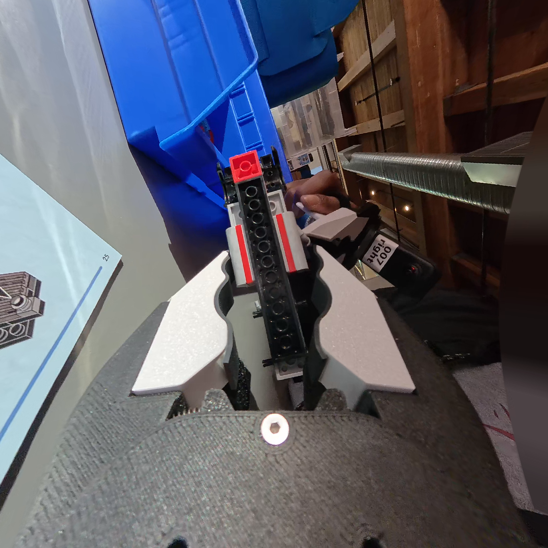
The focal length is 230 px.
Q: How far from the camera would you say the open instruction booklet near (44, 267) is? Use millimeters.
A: 86 mm
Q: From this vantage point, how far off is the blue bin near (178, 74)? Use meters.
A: 0.146 m
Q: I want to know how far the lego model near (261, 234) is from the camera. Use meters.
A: 0.119 m
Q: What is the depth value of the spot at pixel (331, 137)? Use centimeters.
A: 158.6 cm
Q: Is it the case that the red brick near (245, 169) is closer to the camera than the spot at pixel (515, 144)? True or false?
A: true
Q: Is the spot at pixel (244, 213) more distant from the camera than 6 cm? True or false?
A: true
